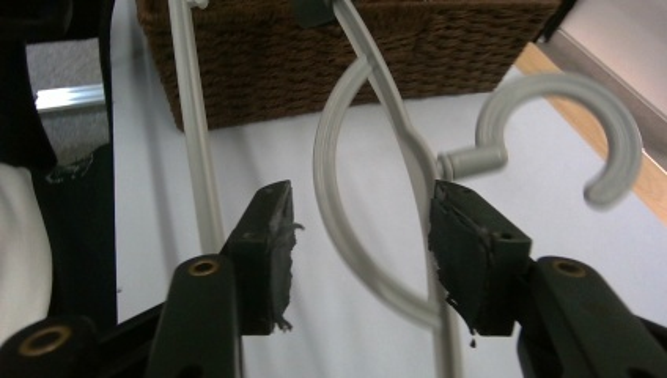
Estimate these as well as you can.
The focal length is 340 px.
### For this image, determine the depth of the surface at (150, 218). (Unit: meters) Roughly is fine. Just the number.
0.28

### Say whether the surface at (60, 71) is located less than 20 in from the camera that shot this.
no

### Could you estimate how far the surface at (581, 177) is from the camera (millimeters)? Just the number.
366

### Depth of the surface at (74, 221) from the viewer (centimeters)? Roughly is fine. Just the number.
32

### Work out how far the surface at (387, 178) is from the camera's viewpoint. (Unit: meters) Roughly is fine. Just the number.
0.33

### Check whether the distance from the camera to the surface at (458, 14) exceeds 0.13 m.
yes

